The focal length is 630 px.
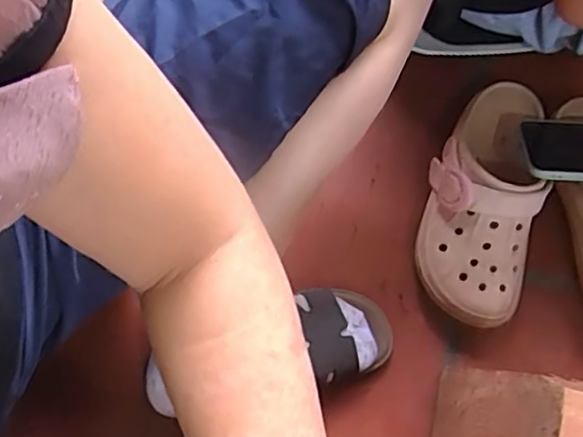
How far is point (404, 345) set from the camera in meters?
0.626

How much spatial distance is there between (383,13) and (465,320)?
0.319 m

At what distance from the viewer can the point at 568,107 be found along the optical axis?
64.9 centimetres

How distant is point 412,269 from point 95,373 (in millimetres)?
337

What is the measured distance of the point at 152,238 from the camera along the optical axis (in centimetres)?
24.9

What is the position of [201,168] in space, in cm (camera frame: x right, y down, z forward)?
(-3.7, -2.0, 25.7)

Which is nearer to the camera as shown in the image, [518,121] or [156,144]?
[156,144]

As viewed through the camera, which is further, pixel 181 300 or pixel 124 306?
pixel 124 306

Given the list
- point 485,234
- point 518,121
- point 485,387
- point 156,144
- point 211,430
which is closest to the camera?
point 156,144

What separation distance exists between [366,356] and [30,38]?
459 millimetres

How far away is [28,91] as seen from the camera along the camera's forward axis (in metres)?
0.178

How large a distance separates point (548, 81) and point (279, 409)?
1.845 ft

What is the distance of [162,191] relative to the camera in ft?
0.779

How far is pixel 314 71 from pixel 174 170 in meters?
0.177

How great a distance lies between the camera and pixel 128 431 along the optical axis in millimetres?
602

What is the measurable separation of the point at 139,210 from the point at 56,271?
0.230m

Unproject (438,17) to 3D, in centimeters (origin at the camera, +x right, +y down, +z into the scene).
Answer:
(15.4, -21.1, 66.6)

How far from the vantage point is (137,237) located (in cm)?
25.0

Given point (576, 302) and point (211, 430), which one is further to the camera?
point (576, 302)

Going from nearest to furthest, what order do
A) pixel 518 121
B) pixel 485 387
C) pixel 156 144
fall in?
pixel 156 144, pixel 485 387, pixel 518 121

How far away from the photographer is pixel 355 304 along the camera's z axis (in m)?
0.612

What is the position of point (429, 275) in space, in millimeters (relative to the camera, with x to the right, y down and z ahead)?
(134, 56, 610)

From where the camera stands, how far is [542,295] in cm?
63.1
